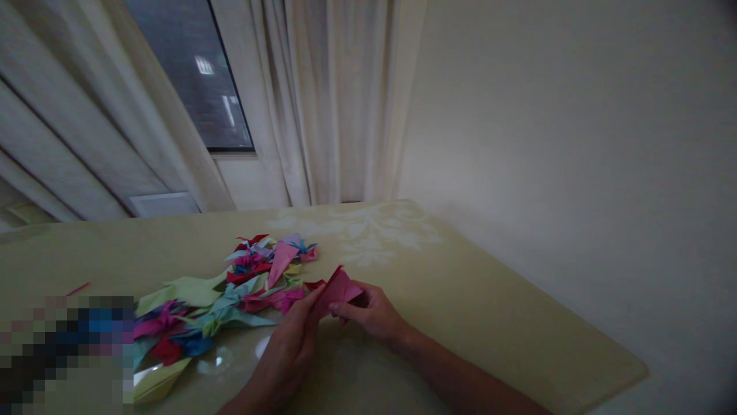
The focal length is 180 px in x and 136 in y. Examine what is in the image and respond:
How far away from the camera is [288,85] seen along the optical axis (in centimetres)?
93.1

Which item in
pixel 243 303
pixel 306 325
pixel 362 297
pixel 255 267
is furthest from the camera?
pixel 255 267

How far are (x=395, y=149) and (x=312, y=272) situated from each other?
4.423 ft

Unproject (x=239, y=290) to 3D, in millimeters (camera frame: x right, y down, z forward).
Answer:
(-239, 226, 344)

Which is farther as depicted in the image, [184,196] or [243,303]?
[184,196]

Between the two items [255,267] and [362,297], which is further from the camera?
[255,267]

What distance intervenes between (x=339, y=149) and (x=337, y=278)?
117.2 centimetres

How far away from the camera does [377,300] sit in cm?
28.9

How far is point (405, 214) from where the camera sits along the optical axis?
74.6cm

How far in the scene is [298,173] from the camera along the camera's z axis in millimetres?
1205

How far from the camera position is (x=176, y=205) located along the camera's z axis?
112.3 centimetres

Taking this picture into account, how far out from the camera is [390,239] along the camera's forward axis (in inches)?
22.98

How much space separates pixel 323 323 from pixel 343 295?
0.058m

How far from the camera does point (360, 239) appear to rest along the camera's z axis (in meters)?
0.584

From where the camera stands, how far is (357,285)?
30.0 cm

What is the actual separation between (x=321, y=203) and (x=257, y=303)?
3.701 ft

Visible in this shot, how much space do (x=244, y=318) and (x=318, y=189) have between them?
44.40 inches

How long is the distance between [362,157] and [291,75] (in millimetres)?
694

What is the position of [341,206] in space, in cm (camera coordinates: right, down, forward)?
(-9.4, 2.5, 78.1)

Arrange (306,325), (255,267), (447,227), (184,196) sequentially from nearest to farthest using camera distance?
(306,325) < (255,267) < (447,227) < (184,196)

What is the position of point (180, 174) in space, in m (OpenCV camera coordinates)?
(-1.036, -0.207, 1.011)

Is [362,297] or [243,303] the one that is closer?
[362,297]

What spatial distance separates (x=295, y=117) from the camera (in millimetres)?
1016
